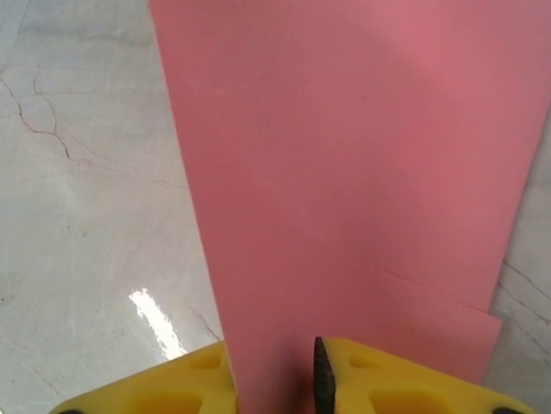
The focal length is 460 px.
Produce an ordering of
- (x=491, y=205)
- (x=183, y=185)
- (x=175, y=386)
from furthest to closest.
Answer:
(x=183, y=185) > (x=491, y=205) > (x=175, y=386)

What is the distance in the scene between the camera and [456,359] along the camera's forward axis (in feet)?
0.322

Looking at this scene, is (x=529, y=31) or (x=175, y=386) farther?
(x=529, y=31)

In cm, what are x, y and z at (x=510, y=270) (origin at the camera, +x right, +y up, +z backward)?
(4.9, -1.3, -9.5)

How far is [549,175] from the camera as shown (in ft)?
0.316

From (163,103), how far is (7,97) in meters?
0.066

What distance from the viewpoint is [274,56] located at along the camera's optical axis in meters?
0.133

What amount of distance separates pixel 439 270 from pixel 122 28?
0.121 m

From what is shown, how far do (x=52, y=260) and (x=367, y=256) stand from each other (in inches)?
3.62

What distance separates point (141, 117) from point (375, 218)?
0.075 m

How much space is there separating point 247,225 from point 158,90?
50 millimetres

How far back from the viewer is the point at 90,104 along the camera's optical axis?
145 mm

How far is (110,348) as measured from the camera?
0.406ft

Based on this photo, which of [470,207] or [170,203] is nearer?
[470,207]

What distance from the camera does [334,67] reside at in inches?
4.94

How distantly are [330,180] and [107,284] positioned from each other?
0.068 metres

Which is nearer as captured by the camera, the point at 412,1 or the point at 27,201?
the point at 412,1

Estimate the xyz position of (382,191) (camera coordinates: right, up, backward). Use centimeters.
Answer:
(2.7, 0.4, -11.4)

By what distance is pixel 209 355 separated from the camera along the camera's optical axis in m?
0.082

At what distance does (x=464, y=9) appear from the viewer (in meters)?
0.117

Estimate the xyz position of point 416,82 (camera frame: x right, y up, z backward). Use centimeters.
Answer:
(3.6, 3.2, -11.7)

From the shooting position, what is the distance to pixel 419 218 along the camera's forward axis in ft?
0.360

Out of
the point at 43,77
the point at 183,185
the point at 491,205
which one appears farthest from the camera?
the point at 43,77
